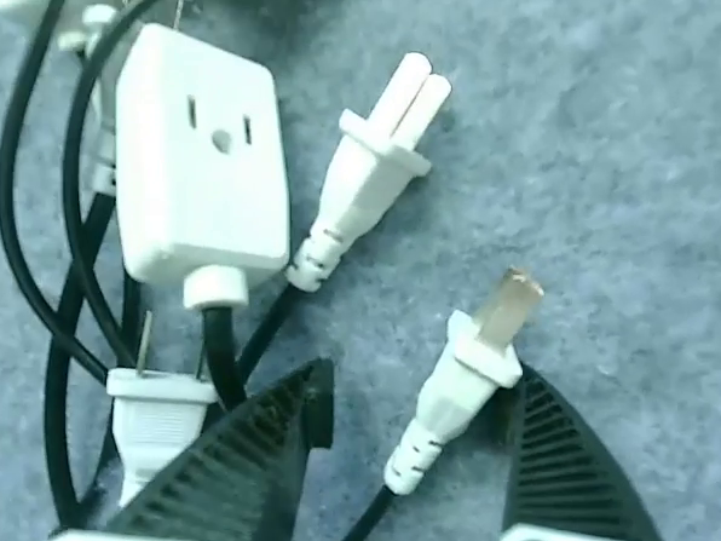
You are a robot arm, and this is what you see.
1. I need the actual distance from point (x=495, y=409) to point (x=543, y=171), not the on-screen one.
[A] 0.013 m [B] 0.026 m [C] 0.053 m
C
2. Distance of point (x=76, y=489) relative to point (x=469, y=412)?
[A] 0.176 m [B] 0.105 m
B
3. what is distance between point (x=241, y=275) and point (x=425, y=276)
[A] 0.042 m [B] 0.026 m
A
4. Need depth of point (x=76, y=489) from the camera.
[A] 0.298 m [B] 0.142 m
B
